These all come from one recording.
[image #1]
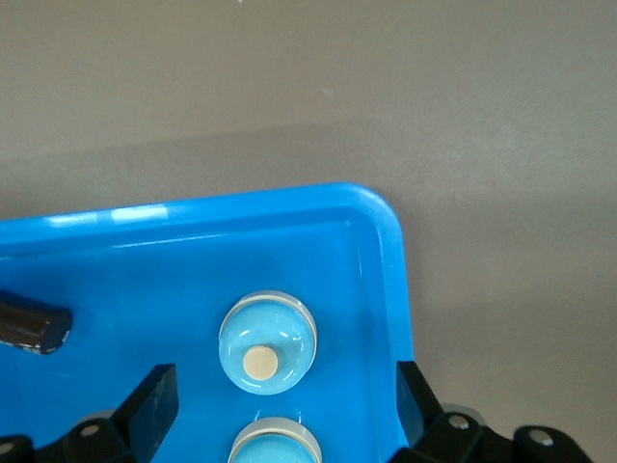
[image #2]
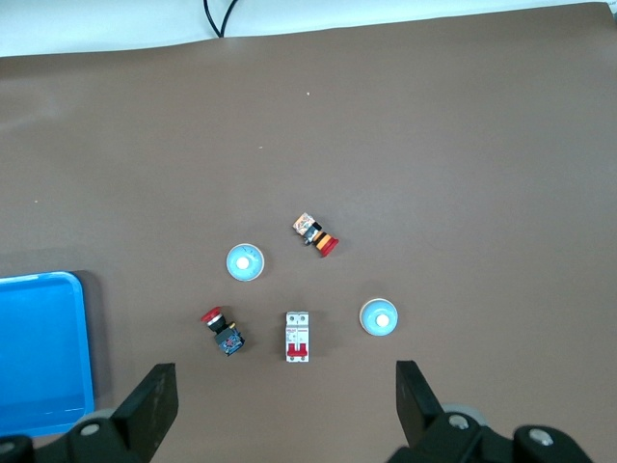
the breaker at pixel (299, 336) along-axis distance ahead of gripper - 0.403 m.
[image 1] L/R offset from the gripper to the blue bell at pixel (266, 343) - 0.014 m to the left.
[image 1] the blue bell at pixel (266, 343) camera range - 0.217 m.
